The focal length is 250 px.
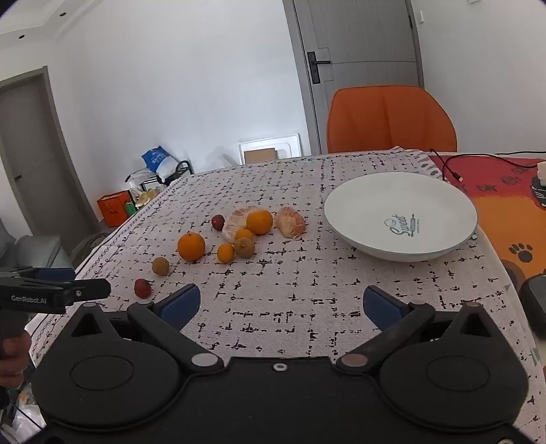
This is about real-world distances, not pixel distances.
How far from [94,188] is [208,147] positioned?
5.089ft

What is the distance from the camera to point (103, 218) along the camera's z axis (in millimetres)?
2381

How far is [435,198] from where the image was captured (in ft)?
1.066

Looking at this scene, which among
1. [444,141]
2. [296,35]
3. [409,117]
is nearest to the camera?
[444,141]

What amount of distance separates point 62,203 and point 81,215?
0.301 meters

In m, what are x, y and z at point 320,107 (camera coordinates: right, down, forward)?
(0.279, -0.826, 1.635)

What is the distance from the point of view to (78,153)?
6.595 ft

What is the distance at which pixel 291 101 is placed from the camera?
1.661 metres

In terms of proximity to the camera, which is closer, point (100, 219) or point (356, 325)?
point (356, 325)

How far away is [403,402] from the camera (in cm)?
3.8

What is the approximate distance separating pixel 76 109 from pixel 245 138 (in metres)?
1.950

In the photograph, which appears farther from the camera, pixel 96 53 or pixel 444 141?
pixel 96 53

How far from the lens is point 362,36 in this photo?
1306mm

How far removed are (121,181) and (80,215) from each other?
68.2 centimetres

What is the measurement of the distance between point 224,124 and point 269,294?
1.824 m

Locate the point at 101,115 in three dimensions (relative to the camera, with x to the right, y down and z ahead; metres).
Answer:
(-1.735, -1.062, 1.848)

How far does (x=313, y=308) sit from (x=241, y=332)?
0.074m

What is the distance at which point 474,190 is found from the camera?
36.8 cm

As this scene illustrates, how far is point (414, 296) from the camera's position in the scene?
0.222 metres

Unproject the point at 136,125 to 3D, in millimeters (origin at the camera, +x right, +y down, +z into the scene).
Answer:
(-1287, -895, 1891)

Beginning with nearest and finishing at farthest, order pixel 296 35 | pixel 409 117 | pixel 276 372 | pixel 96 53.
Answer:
pixel 276 372 < pixel 409 117 < pixel 296 35 < pixel 96 53

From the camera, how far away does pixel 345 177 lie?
0.478 metres

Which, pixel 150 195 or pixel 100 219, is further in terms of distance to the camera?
pixel 100 219
